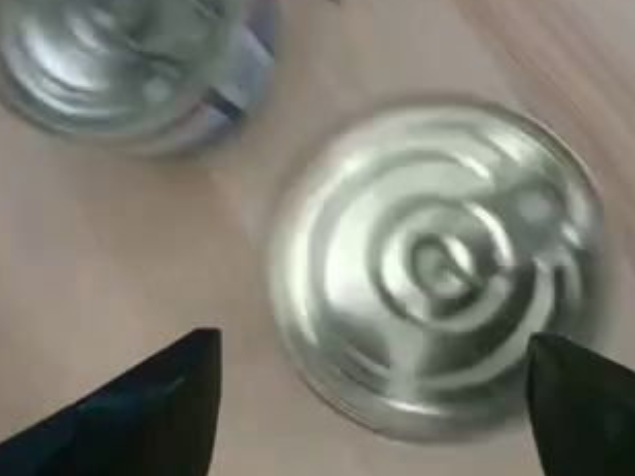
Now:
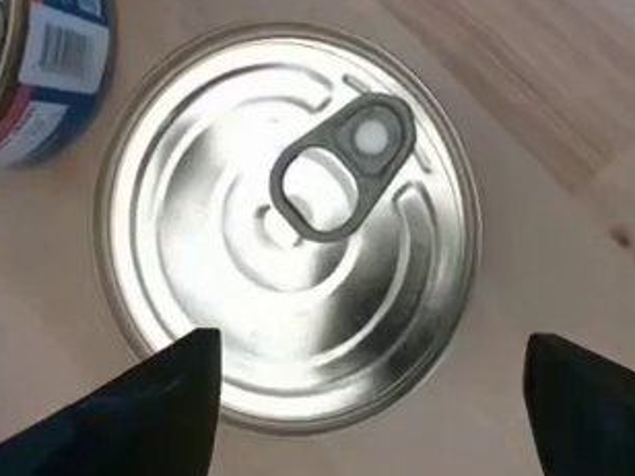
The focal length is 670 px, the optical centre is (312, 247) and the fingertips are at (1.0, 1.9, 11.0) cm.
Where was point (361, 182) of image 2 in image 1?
[515, 244]
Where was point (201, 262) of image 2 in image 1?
[349, 278]
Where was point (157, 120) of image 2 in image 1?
[350, 153]
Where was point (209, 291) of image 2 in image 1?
[349, 304]
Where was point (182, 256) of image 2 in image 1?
[335, 270]
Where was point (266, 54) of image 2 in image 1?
[463, 121]
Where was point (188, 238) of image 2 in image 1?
[345, 255]
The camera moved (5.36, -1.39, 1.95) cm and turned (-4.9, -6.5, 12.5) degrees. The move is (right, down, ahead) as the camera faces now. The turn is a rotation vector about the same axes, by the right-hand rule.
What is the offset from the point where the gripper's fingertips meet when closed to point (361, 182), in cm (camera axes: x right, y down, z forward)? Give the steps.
In image 1: (515, 244)
Lens distortion: small
Without the rotation = (515, 244) rotated by (4.9, 6.5, -12.5) degrees = (590, 131)
Shift in x = 590 - 361 = 229 px
Pixels from centre = 590 - 312 = 278 px
Depth = (focal length · move right - pixels from centre · move ahead) / shift = (670 · 5.36 - 278 · 1.95) / 229 = (3591.2 - 542.1) / 229 = 3049.1 / 229 = 13.3 cm
Right of the camera = (x - centre x) · depth / focal length = (361 - 312) · 13.3 / 670 = 1.0 cm
Down from the camera = (y - centre y) · depth / focal length = (182 - 247) · 13.3 / 670 = -1.3 cm
Offset = (right, down, depth) - fingertips = (1.0, -1.3, 13.3) - (1.0, 1.9, 11.0) = (0.0, -3.2, 2.3) cm
Is that point where the fingertips would close? no
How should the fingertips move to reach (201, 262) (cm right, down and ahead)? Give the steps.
In image 1: (349, 278)
Lens distortion: small
Without the rotation = (349, 278) rotated by (4.9, 6.5, -12.5) degrees = (425, 204)
Shift in x = 425 - 201 = 224 px
Pixels from centre = 425 - 312 = 113 px
Depth = (focal length · move right - pixels from centre · move ahead) / shift = (670 · 5.36 - 113 · 1.95) / 224 = (3591.2 - 220.35) / 224 = 3370.85 / 224 = 15.0 cm
Right of the camera = (x - centre x) · depth / focal length = (201 - 312) · 15.0 / 670 = -2.5 cm
Down from the camera = (y - centre y) · depth / focal length = (262 - 247) · 15.0 / 670 = 0.3 cm
Offset = (right, down, depth) - fingertips = (-2.5, 0.3, 15.0) - (1.0, 1.9, 11.0) = (-3.5, -1.6, 4.0) cm
Is that point where the fingertips would close? no
